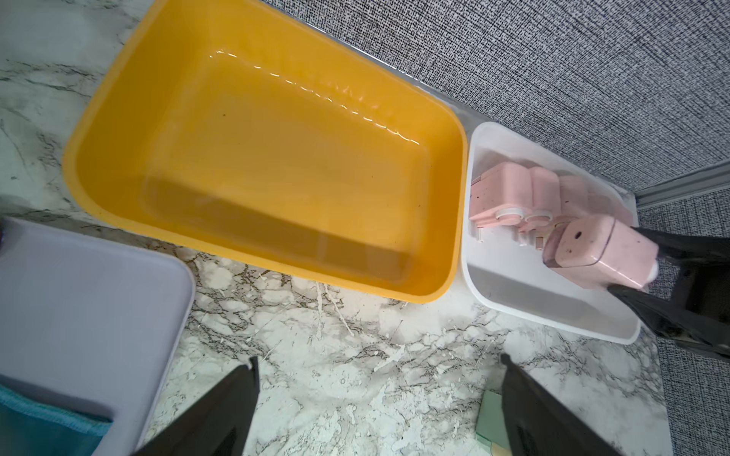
how much do i slide the jaws over and up or down so they're lined up on the yellow tray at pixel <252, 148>
Options: 0.141 m to the right, then 0.036 m up | 0.141 m to the left, then 0.036 m down | 0.141 m to the right, then 0.036 m down | 0.141 m to the left, then 0.036 m up
0.141 m to the left, then 0.036 m up

Is the tool tip left of the pink sharpener at pixel <597, 252>?
Options: Yes | No
Yes

How far forward along the gripper's axis does the pink sharpener at pixel <597, 252> sit relative to the gripper's fingertips?
Options: 0.147 m | 0.676 m | 0.245 m | 0.407 m
0.147 m

